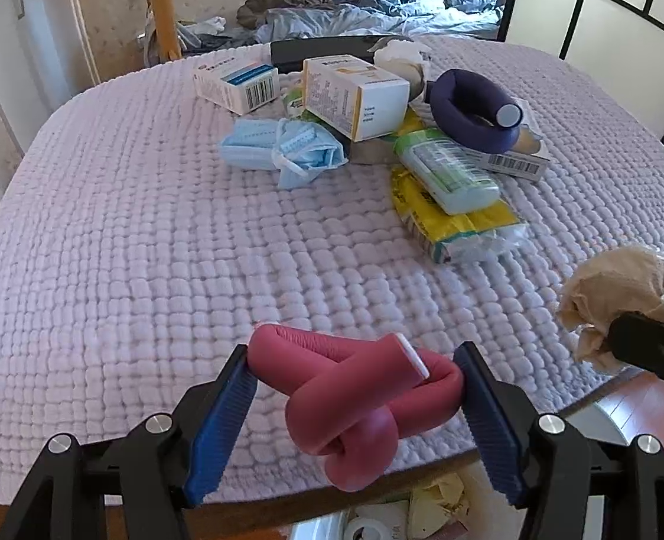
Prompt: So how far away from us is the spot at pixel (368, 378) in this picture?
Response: 7.7cm.

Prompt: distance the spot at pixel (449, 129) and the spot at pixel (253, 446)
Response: 20.1cm.

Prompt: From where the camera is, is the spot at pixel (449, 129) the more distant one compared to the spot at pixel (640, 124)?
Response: No.

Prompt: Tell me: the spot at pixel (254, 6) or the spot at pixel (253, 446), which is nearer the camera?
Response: The spot at pixel (253, 446).

